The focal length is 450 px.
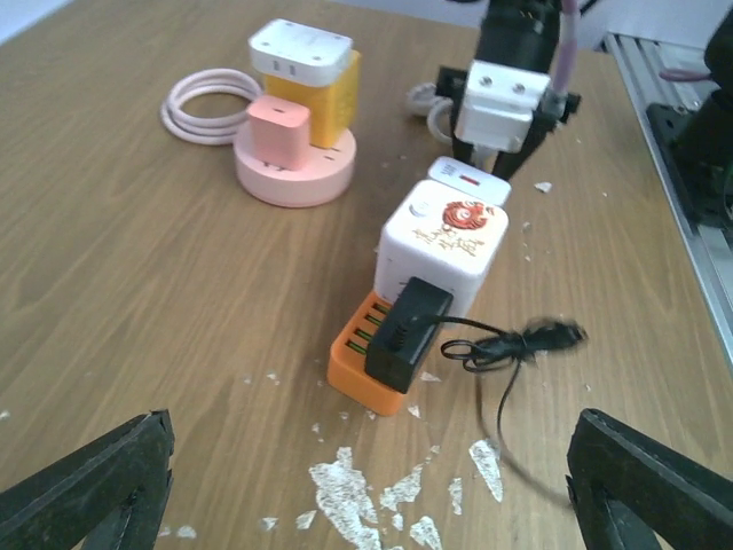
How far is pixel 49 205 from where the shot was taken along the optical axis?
340 mm

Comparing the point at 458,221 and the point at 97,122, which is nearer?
the point at 458,221

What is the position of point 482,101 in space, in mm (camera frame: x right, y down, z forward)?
(70, -106, 265)

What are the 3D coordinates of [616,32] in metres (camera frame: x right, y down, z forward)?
(0.373, -0.366, 0.658)

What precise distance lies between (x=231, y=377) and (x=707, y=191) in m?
0.456

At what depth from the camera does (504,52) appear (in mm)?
307

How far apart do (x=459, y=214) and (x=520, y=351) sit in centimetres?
10.3

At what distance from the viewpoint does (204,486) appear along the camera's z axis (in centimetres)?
23.2

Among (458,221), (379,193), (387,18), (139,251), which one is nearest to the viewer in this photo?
(458,221)

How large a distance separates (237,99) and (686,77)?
0.542 meters

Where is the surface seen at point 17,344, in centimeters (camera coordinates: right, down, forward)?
(-21.0, 3.9, 26.9)

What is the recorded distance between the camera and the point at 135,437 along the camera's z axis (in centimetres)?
8.0

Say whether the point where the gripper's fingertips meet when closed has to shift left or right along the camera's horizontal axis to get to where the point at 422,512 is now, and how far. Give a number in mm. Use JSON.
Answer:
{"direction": "right", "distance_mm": 29}

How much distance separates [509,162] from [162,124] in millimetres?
313

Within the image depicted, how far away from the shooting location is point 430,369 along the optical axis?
288mm

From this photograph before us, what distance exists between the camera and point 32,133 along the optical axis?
39.0 centimetres

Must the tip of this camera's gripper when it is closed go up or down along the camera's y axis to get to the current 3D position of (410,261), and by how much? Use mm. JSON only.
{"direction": "up", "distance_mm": 44}

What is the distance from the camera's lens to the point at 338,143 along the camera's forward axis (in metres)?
0.376

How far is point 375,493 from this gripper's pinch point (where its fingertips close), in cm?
16.4

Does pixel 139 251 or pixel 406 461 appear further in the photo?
pixel 139 251

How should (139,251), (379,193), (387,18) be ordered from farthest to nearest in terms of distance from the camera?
(387,18) > (379,193) > (139,251)

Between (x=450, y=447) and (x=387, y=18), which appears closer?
(x=450, y=447)

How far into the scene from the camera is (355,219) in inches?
14.39

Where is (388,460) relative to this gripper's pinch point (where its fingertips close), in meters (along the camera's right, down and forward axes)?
(0.013, 0.066, 0.155)

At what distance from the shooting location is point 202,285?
31.0 centimetres

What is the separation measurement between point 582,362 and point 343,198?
221 mm

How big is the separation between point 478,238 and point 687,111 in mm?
460
